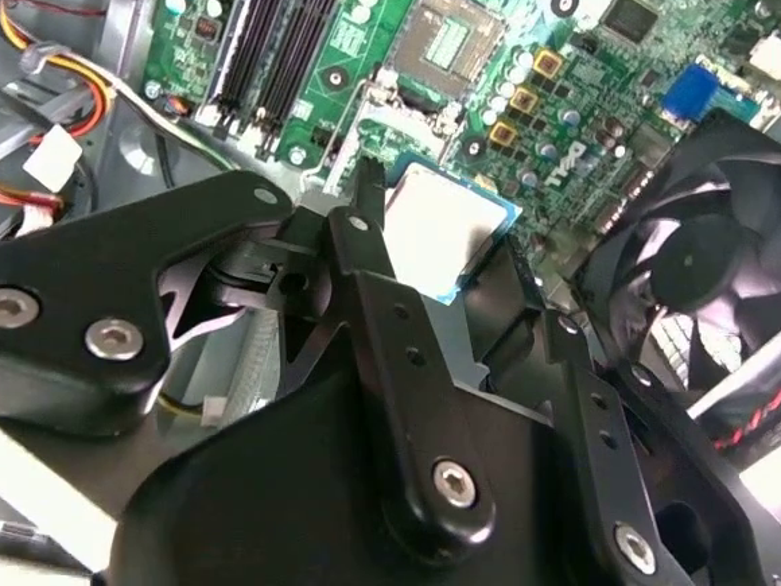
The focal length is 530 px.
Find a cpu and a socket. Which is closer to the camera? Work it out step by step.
Cpu: pixel (451, 225), depth ≈ 14.7 cm
Socket: pixel (458, 30), depth ≈ 23.3 cm
Compare the depths: 14.7 < 23.3
Closer: cpu
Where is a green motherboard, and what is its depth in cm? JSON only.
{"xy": [597, 89], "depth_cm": 25.1}
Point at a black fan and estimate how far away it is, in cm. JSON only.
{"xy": [704, 264], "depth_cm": 18.1}
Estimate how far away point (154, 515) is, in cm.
5.2
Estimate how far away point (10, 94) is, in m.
0.18
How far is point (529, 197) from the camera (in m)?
0.28
